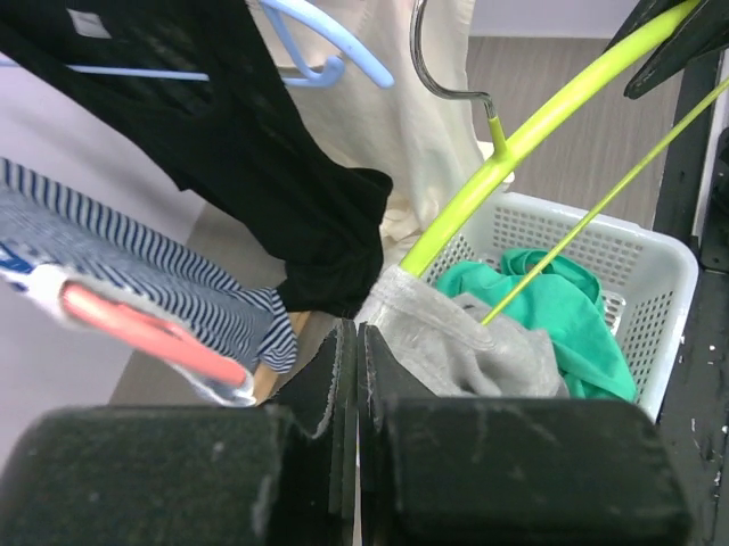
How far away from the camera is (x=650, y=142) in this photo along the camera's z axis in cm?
60.0

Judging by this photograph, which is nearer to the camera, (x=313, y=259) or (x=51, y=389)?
(x=313, y=259)

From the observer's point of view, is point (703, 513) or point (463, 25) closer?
point (463, 25)

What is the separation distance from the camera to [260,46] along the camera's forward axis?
243 mm

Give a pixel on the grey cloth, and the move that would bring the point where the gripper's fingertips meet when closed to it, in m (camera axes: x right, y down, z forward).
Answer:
(456, 342), offset (0.049, 0.016, 0.077)

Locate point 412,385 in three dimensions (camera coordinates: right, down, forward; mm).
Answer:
(10, 22, 90)

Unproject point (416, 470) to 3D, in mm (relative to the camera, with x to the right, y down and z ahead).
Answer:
(4, 14, 31)

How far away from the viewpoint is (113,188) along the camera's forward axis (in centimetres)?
65.1

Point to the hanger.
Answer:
(535, 130)

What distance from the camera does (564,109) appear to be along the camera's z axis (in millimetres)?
171

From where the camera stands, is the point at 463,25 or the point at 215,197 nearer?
the point at 463,25

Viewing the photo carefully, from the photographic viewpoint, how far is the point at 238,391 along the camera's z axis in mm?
306

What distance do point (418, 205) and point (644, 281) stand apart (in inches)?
10.37

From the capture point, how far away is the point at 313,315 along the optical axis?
66.0 cm

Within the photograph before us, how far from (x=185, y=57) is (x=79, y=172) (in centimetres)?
41.5

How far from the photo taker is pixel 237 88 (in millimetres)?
289

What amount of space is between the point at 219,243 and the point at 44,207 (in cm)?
40.3

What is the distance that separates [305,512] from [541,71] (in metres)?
0.785

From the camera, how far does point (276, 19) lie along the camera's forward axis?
8.83 inches
